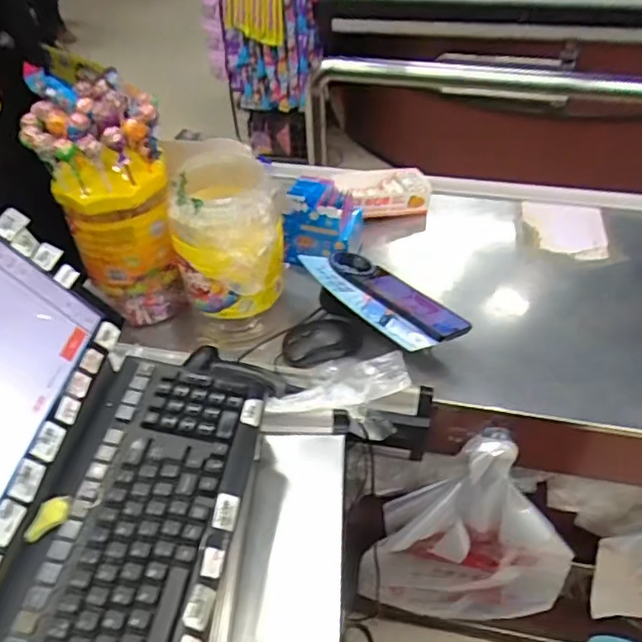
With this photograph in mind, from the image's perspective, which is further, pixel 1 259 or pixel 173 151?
pixel 173 151

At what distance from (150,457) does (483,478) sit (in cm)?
48.4

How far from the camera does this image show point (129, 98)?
0.771m

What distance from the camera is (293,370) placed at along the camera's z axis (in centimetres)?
81.0

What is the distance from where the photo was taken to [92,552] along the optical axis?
0.501 m

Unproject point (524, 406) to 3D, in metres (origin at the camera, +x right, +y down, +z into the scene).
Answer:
(0.260, 0.109, 0.756)

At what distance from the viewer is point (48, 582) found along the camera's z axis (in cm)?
47.9

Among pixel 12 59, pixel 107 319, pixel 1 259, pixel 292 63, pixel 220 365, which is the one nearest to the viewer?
pixel 1 259

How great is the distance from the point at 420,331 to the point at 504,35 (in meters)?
1.284

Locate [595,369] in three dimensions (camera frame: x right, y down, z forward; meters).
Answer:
(0.360, 0.063, 0.776)

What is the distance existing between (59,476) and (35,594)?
0.353 ft

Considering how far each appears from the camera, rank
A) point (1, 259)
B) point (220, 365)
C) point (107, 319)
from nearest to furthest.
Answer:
point (1, 259), point (107, 319), point (220, 365)

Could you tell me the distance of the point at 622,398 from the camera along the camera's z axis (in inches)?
29.30

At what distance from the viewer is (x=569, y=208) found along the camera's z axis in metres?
1.021

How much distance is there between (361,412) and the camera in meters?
0.780

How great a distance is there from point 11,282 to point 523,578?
3.145 feet

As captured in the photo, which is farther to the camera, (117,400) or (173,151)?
(173,151)

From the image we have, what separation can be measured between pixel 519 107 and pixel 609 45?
0.420m

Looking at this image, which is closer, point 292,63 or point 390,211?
point 390,211

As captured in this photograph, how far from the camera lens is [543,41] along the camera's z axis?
62.08 inches

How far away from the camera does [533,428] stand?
774mm

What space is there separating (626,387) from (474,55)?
4.464 feet

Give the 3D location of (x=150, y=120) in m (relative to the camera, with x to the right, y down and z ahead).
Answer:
(-0.217, -0.256, 0.757)
